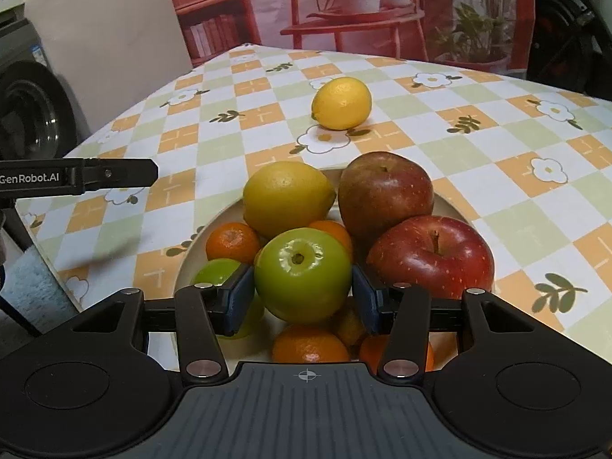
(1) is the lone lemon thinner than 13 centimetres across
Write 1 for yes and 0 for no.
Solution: 1
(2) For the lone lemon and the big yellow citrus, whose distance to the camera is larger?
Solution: The lone lemon is the more distant one.
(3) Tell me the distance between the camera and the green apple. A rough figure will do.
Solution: The camera is 13 centimetres from the green apple.
